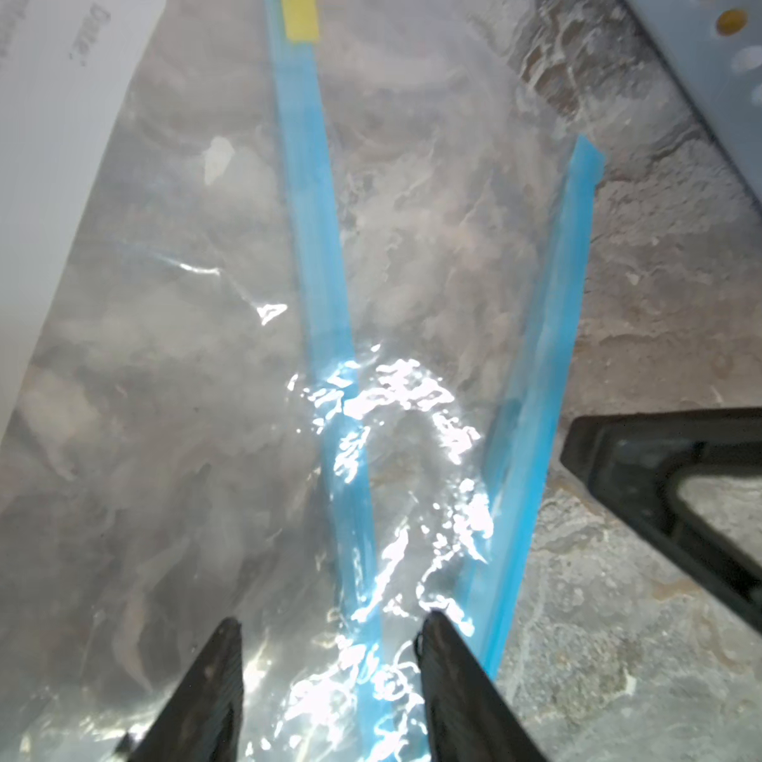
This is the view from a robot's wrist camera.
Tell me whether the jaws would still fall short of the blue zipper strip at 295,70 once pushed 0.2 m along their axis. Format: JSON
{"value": false}

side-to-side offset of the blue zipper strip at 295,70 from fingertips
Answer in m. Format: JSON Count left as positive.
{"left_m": 0.011}

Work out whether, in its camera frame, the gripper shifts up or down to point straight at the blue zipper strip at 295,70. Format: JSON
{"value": "up"}

